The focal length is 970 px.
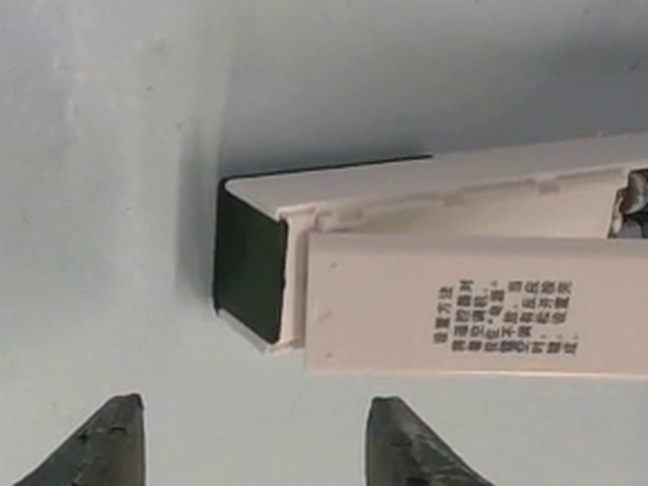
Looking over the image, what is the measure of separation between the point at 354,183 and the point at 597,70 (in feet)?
0.275

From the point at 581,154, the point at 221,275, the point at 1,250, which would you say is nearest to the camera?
the point at 1,250

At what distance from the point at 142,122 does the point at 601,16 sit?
0.385 feet

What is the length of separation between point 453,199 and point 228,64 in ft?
0.166

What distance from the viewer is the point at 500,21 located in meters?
0.214

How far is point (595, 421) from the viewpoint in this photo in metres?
0.291

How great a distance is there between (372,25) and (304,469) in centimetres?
10.2

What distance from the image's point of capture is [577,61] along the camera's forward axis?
9.15 inches

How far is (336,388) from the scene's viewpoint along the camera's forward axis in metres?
0.223

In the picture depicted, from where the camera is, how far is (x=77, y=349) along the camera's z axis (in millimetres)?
180

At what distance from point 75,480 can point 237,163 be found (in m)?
0.093

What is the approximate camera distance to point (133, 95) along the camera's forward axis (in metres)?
0.170

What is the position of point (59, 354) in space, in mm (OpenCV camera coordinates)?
(-50, 21, 178)

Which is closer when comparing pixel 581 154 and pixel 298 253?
pixel 298 253

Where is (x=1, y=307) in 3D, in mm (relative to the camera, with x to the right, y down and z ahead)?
(-57, 11, 168)

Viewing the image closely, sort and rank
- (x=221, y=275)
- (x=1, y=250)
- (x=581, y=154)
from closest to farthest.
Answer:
(x=1, y=250) < (x=221, y=275) < (x=581, y=154)

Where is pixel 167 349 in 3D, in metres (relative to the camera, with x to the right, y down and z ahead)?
(-0.032, 0.022, 0.192)

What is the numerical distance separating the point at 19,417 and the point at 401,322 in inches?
2.90

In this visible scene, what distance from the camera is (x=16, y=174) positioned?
162 millimetres

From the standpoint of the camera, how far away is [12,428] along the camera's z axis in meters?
0.177

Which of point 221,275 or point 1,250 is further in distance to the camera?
point 221,275

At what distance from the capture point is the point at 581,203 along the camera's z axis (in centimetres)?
21.4
